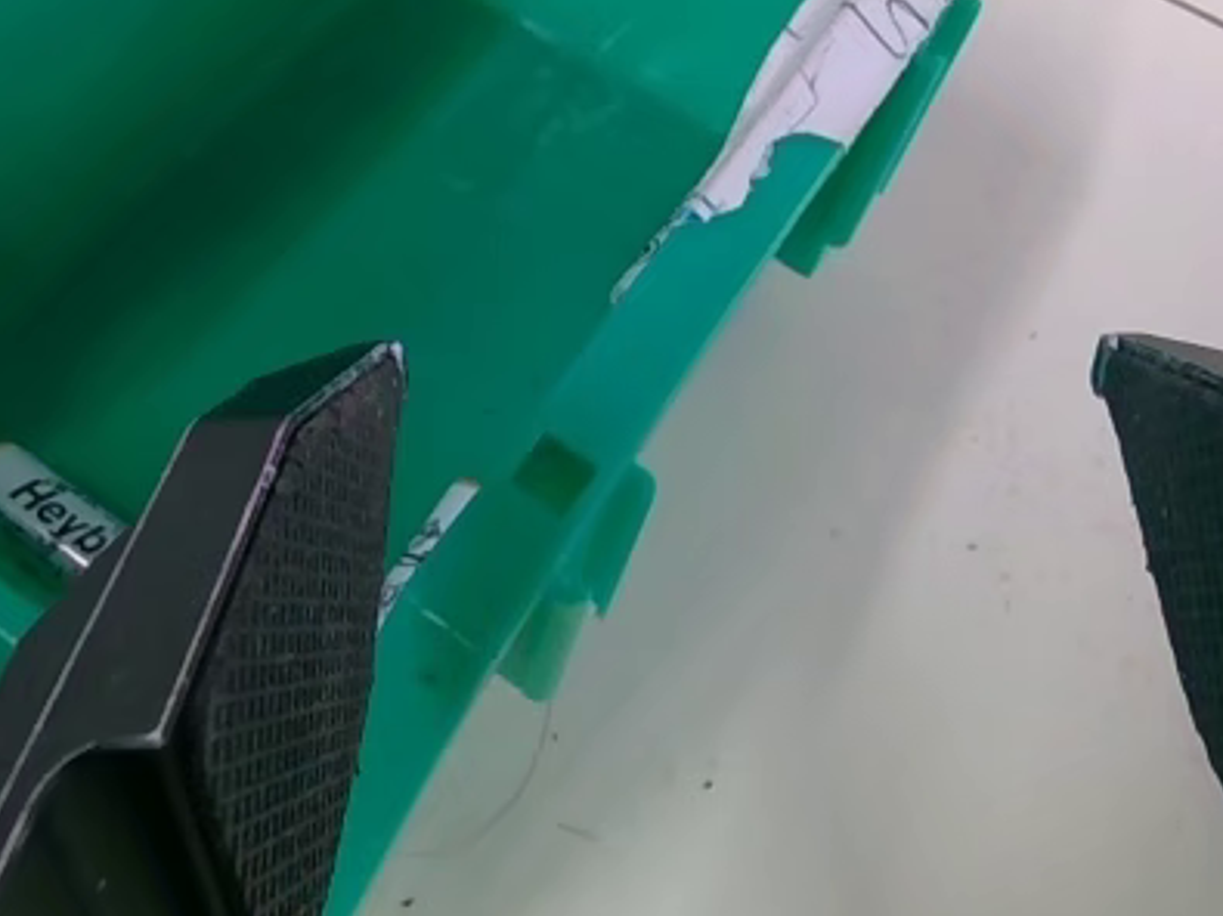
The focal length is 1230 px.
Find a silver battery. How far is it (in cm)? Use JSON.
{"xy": [7, 490], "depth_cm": 18.6}
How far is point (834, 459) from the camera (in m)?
0.221
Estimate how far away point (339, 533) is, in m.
0.081
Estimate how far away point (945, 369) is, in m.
0.234
